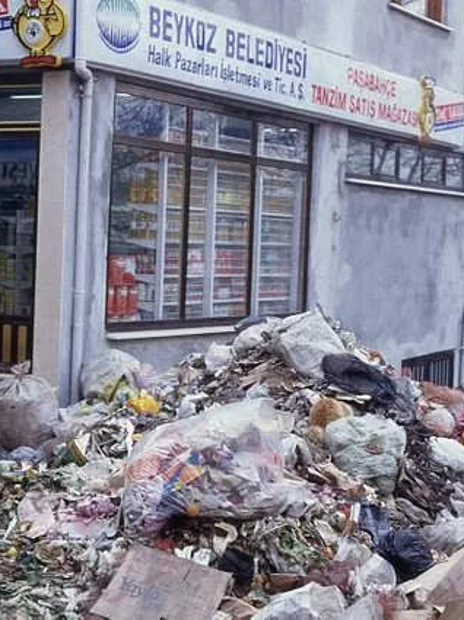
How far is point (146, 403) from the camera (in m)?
9.758
